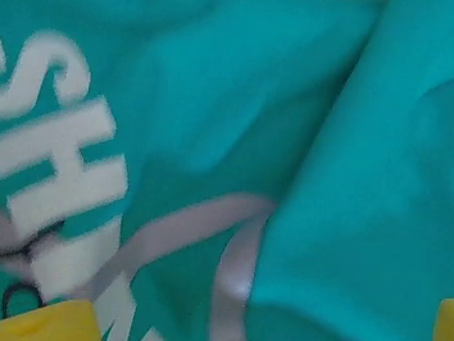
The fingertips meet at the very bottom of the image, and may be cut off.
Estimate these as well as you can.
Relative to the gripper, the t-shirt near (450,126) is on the right.
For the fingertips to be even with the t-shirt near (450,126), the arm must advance 14.6 cm.
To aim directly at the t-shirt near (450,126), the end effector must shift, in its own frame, down.
